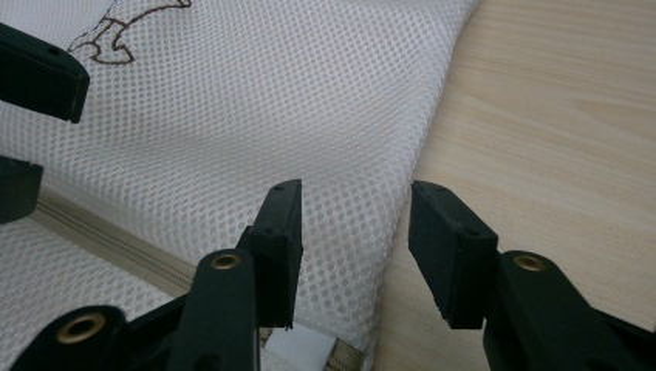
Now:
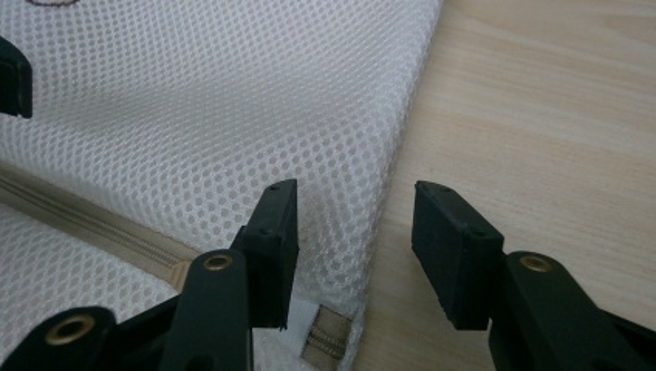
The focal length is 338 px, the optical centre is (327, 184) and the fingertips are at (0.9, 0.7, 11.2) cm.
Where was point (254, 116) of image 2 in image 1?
[281, 169]
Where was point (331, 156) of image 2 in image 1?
[348, 208]
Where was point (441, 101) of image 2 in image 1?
[442, 163]
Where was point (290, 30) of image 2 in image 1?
[314, 95]
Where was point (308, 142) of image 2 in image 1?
[329, 193]
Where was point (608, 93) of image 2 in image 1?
[583, 165]
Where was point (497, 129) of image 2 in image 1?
[489, 191]
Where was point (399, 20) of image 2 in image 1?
[408, 95]
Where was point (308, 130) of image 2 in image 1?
[329, 182]
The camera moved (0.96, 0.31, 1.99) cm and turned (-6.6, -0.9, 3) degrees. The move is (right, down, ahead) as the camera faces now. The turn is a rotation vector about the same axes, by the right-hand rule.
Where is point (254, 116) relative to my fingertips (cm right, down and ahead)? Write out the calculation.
In image 1: (281, 169)
Lens distortion: small
Corrected for the turn = (281, 169) rotated by (6.6, 0.9, -3) degrees = (284, 132)
Shift in x = 284 - 254 = 30 px
Pixels from centre = 284 - 327 = -43 px
Depth = (focal length × move right - pixels from centre × move ahead) / shift = (338 × 0.96 - (-43) × 1.99) / 30 = (324.48 - (-85.57)) / 30 = 410.05 / 30 = 13.7 cm
Right of the camera = (x - centre x) × depth / focal length = (254 - 327) × 13.7 / 338 = -3.0 cm
Down from the camera = (y - centre y) × depth / focal length = (116 - 184) × 13.7 / 338 = -2.8 cm
Offset = (right, down, depth) - fingertips = (-3.0, -2.8, 13.7) - (0.9, 0.7, 11.2) = (-3.9, -3.5, 2.5) cm
If I closed now, would that point be between the fingertips? no
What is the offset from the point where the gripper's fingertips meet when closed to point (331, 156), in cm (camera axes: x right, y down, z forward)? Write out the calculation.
In image 1: (348, 208)
Lens distortion: small
Corrected for the turn = (348, 208) rotated by (6.6, 0.9, -3) degrees = (354, 168)
Shift in x = 354 - 331 = 23 px
Pixels from centre = 354 - 327 = 27 px
Depth = (focal length × move right - pixels from centre × move ahead) / shift = (338 × 0.96 - 27 × 1.99) / 23 = (324.48 - 53.73) / 23 = 270.75 / 23 = 11.8 cm
Right of the camera = (x - centre x) × depth / focal length = (331 - 327) × 11.8 / 338 = 0.1 cm
Down from the camera = (y - centre y) × depth / focal length = (156 - 184) × 11.8 / 338 = -1.0 cm
Offset = (right, down, depth) - fingertips = (0.1, -1.0, 11.8) - (0.9, 0.7, 11.2) = (-0.8, -1.7, 0.6) cm
If I closed now, would that point be between the fingertips? maybe
